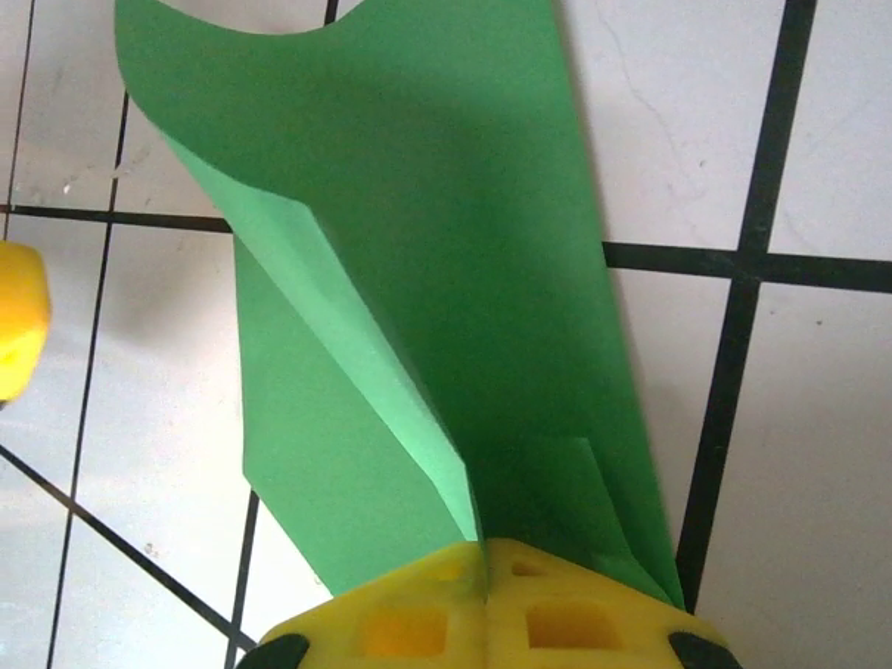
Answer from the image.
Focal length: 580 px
For the TCP to reach the green paper @ (x=388, y=156), what translation is needed in the TCP frame? Roughly is fine. Answer: Left by 2 centimeters, up by 6 centimeters and forward by 5 centimeters
